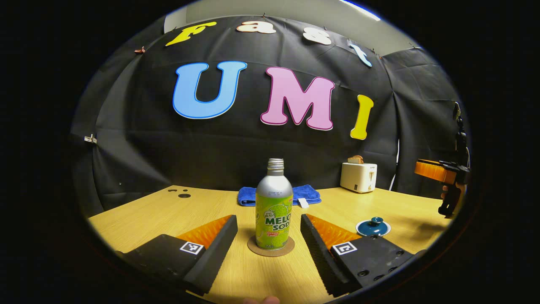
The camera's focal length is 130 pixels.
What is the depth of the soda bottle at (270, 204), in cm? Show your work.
True span ≈ 5.7 cm
Edges: (255, 204), (292, 205)
Apparent span = √((292 − 255)² + (205 − 204)²) = 37 px
Distance = focal length × true span / apparent span = 130 × 5.7 / 37 = 20.0 cm
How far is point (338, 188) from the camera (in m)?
0.637
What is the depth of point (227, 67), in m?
0.457
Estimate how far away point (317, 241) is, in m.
0.089
